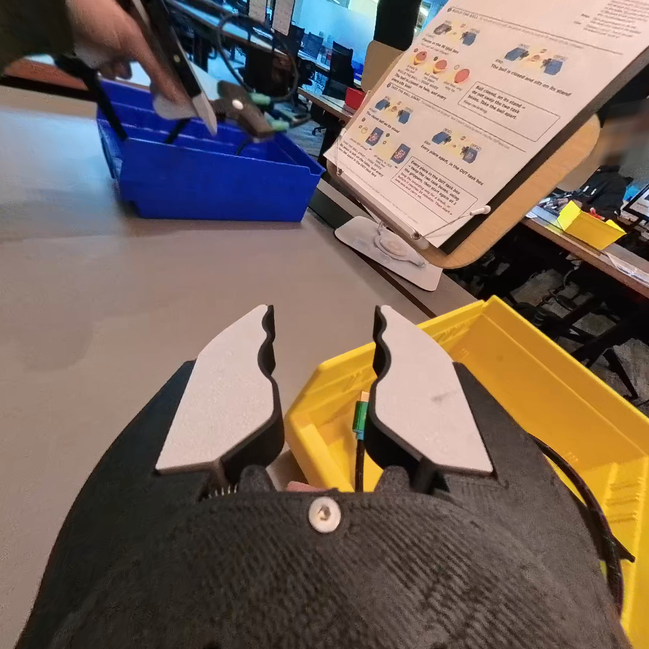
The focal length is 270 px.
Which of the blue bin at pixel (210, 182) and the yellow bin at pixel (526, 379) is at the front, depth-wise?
The yellow bin is closest.
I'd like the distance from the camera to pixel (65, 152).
About 42.1 cm.
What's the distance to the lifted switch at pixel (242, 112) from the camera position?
Estimated at 36.3 cm.
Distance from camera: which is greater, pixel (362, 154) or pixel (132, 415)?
Pixel (362, 154) sits farther back.
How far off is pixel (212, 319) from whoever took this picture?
Depth: 30.0 cm.
